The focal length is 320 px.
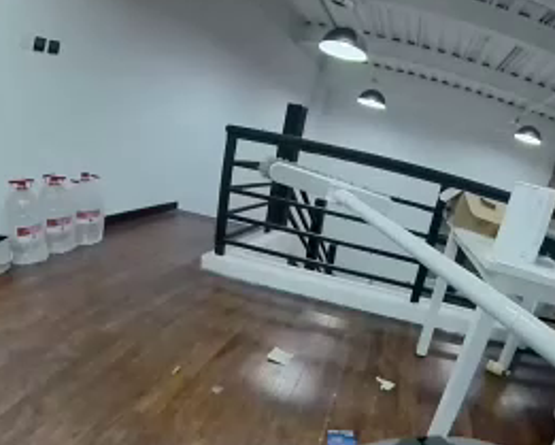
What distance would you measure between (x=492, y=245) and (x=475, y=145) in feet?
17.989

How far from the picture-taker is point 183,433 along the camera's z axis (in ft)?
3.236

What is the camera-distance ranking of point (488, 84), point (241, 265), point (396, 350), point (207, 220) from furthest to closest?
point (488, 84) → point (207, 220) → point (241, 265) → point (396, 350)

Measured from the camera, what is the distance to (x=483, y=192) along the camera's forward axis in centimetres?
160.3

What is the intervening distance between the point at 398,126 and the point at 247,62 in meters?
2.996

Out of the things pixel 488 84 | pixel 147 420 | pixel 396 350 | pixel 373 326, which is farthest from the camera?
pixel 488 84

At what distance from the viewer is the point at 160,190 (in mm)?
3671

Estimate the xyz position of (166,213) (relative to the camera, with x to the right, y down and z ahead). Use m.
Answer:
(-1.208, -0.107, 3.758)

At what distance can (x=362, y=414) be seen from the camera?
1.078 meters

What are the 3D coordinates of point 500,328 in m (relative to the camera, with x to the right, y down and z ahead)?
(1.386, 0.665, 1.618)

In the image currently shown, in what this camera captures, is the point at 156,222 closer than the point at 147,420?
No

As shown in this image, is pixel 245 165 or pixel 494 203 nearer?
pixel 494 203

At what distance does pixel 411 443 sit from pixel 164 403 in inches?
49.90

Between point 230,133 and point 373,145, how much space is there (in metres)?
4.421

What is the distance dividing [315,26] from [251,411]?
18.650ft

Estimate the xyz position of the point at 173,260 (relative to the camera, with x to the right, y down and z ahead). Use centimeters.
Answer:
(-76.3, 26.0, 247.2)

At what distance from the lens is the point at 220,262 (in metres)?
2.356

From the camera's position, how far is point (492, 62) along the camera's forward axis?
4.135 metres

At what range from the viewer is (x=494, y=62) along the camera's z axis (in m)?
4.104

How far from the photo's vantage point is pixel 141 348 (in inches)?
56.51

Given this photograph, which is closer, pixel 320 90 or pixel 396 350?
pixel 396 350

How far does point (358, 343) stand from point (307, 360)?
0.331 meters

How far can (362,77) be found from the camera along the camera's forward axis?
19.698 feet
